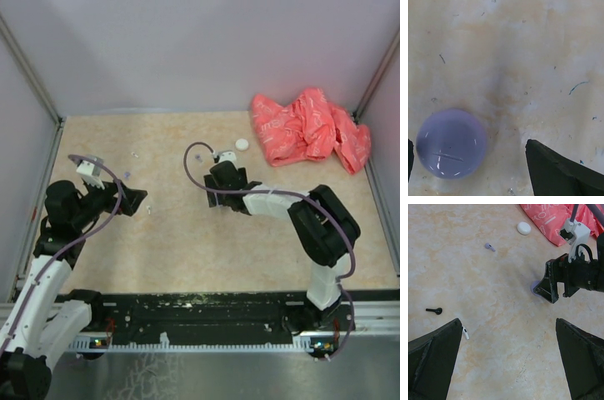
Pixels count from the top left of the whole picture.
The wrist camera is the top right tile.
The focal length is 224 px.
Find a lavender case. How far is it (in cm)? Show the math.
Location: (452, 143)
Opposite edges: (431, 173), (471, 114)
Apparent size = sqrt((471 - 431)^2 + (173 - 114)^2) = 71 px
True size ≈ 4.8 cm
Distance = focal length * true size / apparent size = 224 * 4.8 / 71 = 15.1 cm
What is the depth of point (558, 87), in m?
0.167
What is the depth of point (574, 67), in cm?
16.6
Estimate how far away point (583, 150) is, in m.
0.172
